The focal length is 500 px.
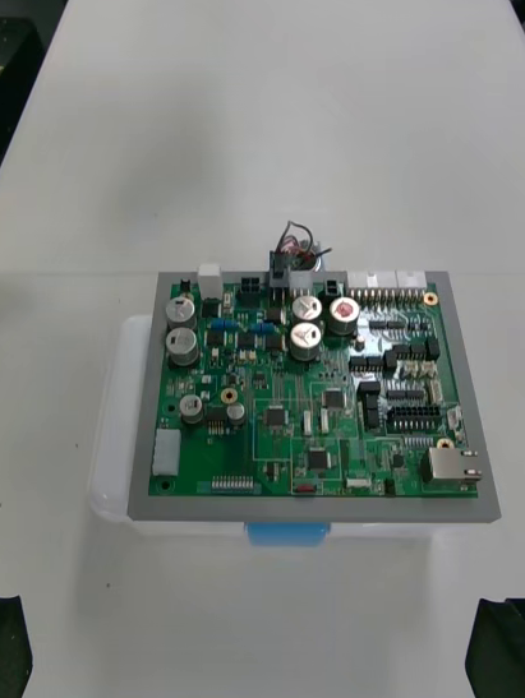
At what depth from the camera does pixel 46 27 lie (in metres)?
2.270

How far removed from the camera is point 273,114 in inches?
26.30

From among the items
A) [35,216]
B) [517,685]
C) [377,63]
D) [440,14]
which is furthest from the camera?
[440,14]

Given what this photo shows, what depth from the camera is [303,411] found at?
281 millimetres

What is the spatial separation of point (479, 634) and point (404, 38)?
87.0 centimetres

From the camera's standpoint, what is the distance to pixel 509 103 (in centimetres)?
68.0

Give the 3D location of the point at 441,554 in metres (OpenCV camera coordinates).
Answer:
(0.137, 0.157, 0.378)

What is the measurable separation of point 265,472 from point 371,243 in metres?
0.351

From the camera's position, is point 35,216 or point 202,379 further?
point 35,216

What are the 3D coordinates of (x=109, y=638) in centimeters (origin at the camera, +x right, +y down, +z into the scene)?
(-11.0, 20.9, 34.8)

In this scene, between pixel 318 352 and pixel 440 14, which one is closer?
pixel 318 352

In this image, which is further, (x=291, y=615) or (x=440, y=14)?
(x=440, y=14)

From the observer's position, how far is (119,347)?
34.1 centimetres

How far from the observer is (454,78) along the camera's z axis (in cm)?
71.4

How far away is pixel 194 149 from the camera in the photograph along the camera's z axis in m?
0.629

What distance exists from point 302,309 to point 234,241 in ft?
0.878

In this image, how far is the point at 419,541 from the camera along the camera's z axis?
38.3 centimetres

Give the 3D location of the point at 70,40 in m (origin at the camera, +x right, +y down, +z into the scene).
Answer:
(-0.294, -0.474, 0.778)

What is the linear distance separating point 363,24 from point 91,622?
87.5 centimetres

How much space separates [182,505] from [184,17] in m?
0.829

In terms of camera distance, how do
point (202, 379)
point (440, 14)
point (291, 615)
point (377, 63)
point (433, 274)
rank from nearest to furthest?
point (202, 379) < point (433, 274) < point (291, 615) < point (377, 63) < point (440, 14)

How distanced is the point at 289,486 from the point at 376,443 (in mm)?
53

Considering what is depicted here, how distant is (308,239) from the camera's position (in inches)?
21.47
